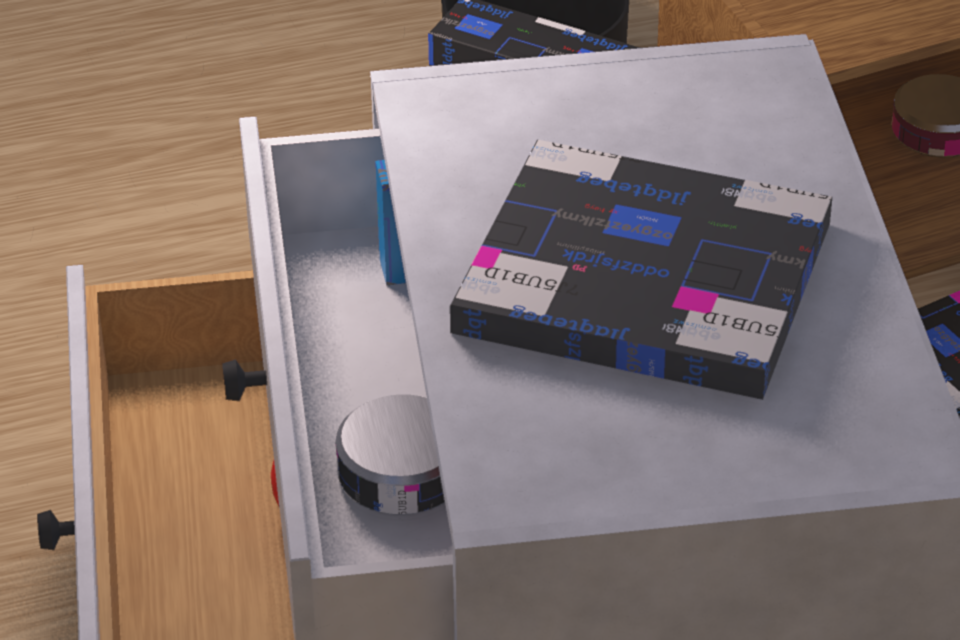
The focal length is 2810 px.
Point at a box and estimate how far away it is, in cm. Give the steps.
Pixel: (644, 268)
Endpoints: (488, 232), (800, 298)
Size in pixels = √((800 − 488)² + (298 − 232)²) = 319 px
Real size ≈ 20.5 cm
Distance = focal length × real size ÷ size in pixels = 2810 × 20.5 ÷ 319 = 180.6 cm
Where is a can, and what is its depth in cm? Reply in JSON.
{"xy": [390, 456], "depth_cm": 179.5}
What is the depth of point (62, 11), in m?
2.686
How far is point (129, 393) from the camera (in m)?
2.072
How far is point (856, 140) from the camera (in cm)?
250.2
